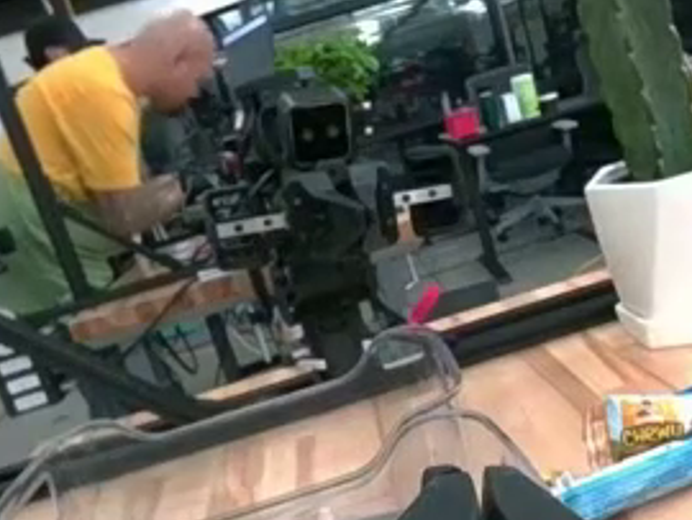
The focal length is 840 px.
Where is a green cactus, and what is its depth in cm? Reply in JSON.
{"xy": [649, 83], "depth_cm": 62.8}
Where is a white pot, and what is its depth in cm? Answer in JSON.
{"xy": [683, 229], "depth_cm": 62.7}
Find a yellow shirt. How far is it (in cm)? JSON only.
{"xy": [78, 103], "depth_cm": 191.2}
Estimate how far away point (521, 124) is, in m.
4.21
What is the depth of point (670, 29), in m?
0.63
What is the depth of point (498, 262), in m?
4.64
